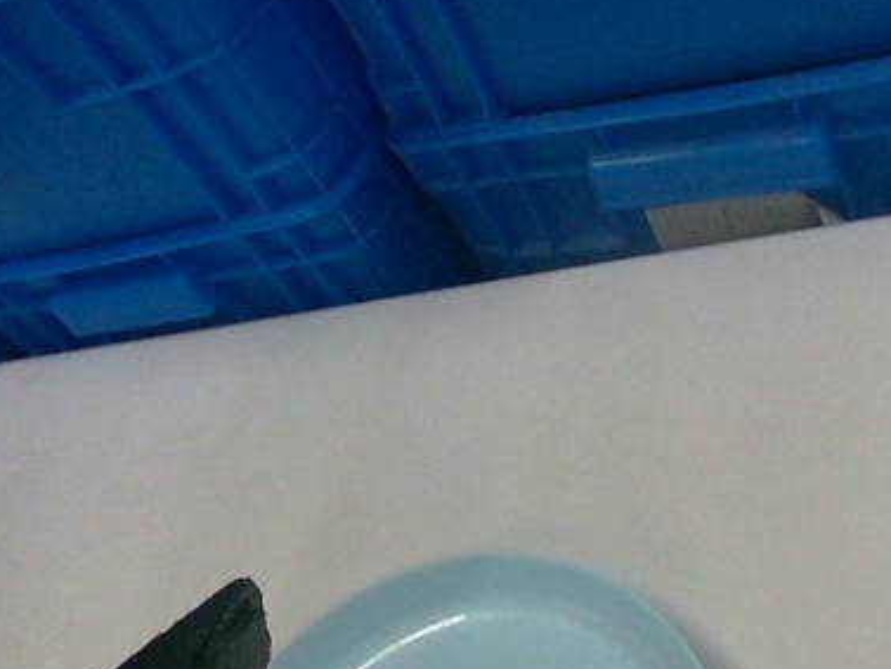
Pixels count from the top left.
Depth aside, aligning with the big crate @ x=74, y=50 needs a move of 8.7 inches to the left and 0.0 inches up.
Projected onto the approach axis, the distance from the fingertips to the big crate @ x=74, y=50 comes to 13.2 inches.
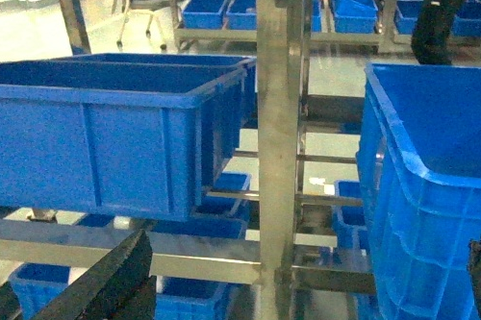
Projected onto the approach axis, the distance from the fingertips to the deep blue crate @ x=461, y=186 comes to 6.1 inches.
